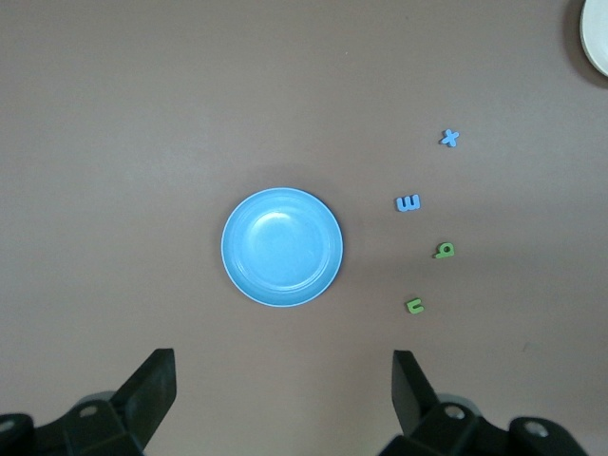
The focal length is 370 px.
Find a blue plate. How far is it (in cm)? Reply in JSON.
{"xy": [281, 237], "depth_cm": 62.3}
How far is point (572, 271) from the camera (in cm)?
64.2
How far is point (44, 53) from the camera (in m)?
0.586
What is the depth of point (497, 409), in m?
0.672
